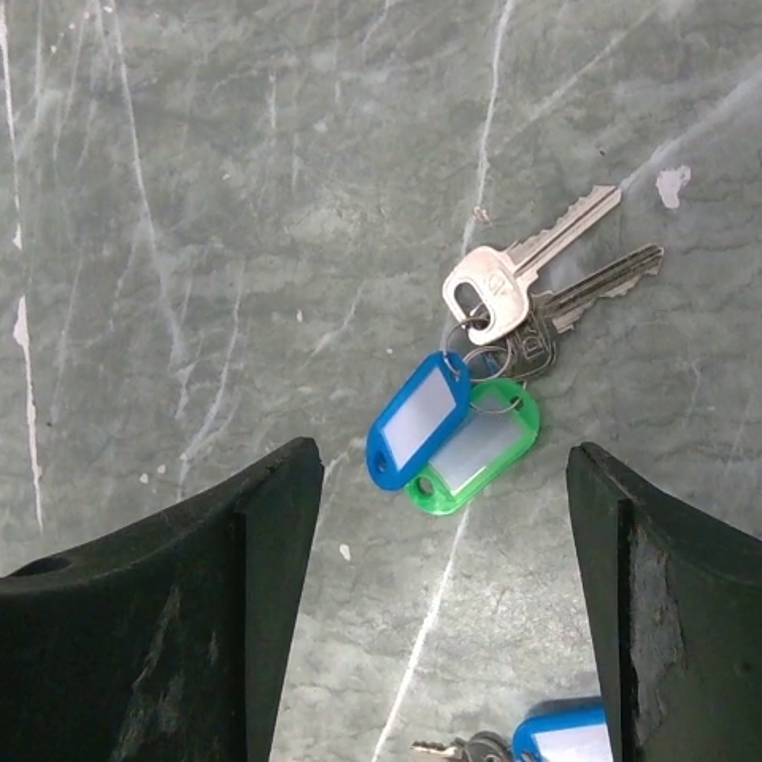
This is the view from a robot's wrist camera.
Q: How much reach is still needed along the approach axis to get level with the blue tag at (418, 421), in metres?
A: 0.017 metres
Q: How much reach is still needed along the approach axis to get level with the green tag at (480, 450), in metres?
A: 0.011 metres
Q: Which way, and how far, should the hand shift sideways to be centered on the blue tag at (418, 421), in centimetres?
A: 1.0 centimetres left
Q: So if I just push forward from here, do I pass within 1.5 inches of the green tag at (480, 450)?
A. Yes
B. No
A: A.
